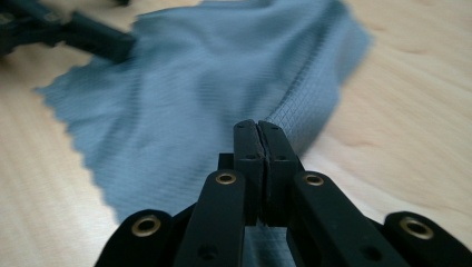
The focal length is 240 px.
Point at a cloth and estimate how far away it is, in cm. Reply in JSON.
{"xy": [235, 61], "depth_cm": 17.1}
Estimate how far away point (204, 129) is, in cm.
14.5
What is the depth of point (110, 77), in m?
0.17
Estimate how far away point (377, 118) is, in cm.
15.7
